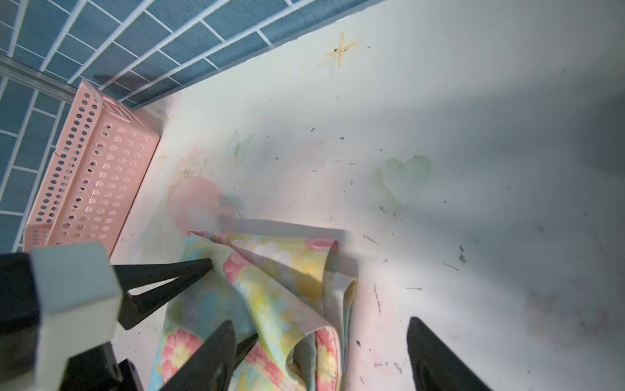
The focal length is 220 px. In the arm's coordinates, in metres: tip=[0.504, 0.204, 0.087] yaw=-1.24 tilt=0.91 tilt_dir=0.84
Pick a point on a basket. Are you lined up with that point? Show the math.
Basket: pixel (107, 143)
Where the gripper would land if lowered straight down: (369, 309)
Error right in the picture ≈ -0.372 m
Error up in the picture ≈ 0.206 m
Picture right, in the arm's axes = (cos(yaw), sin(yaw)) = (cos(-1.24), sin(-1.24)) = (0.325, -0.946)
Picture up, in the arm's axes = (-sin(yaw), cos(yaw)) = (0.946, 0.325)
Move = error right · picture right + error up · picture up = -0.372 · (0.325, -0.946) + 0.206 · (0.946, 0.325) = (0.074, 0.419) m
Target = tip + move = (0.504, 0.204) + (0.074, 0.419) = (0.578, 0.623) m
Distance to move = √(0.074² + 0.419²) = 0.425 m
Lined up (within 0.02 m)? 0.425 ≥ 0.02, so no
